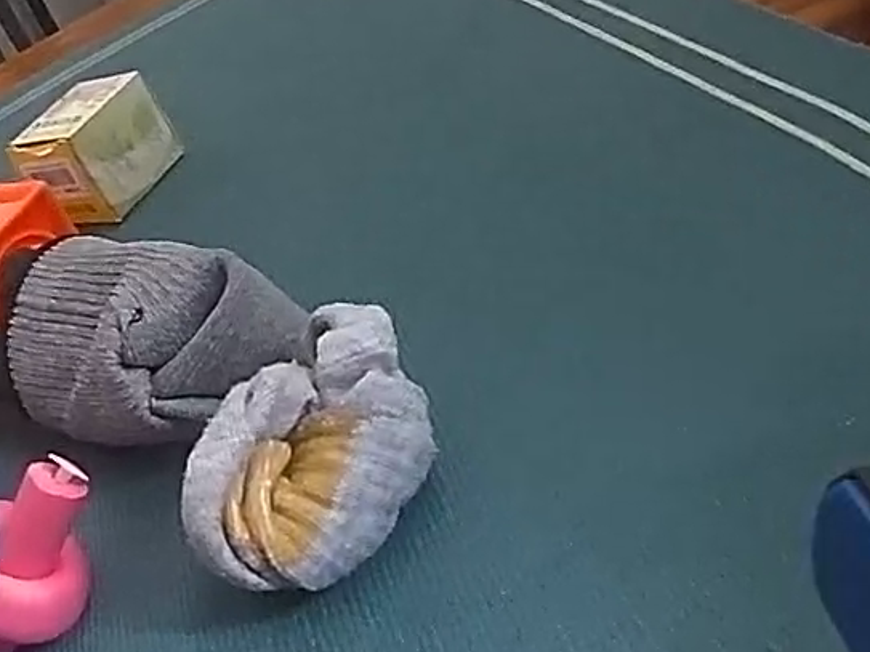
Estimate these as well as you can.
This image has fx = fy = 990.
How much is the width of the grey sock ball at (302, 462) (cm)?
It's about 6 centimetres across.
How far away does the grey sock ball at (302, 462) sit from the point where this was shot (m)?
Approximately 0.20 metres.
